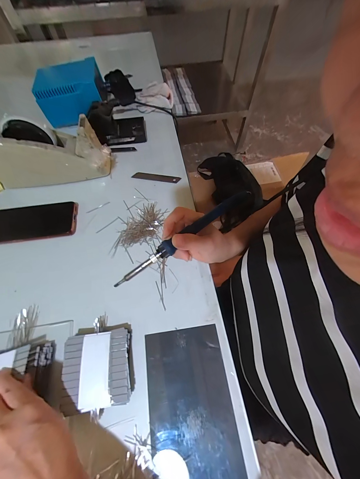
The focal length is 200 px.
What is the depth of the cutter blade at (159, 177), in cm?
43.2
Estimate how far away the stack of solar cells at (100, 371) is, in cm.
26.6
